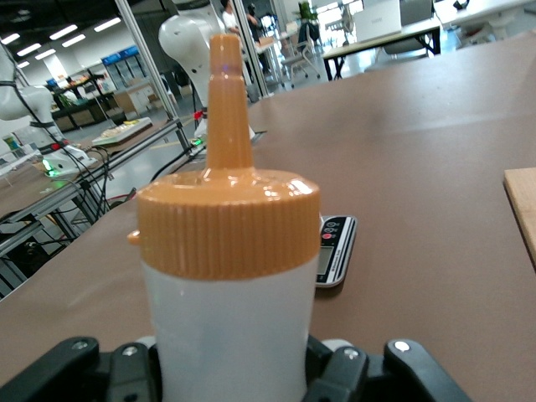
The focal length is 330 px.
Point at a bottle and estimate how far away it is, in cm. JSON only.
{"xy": [228, 239], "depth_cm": 7.2}
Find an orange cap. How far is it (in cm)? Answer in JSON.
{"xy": [228, 221], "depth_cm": 7.2}
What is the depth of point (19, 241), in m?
1.248
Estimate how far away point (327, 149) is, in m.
0.807
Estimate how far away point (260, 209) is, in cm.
7.4
